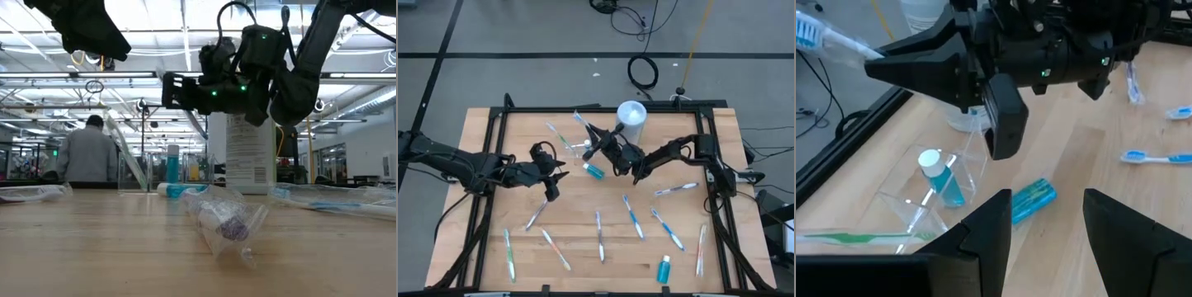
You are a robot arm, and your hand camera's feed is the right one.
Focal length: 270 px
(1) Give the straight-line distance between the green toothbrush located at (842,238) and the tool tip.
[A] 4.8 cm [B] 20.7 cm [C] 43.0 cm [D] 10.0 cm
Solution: [B] 20.7 cm
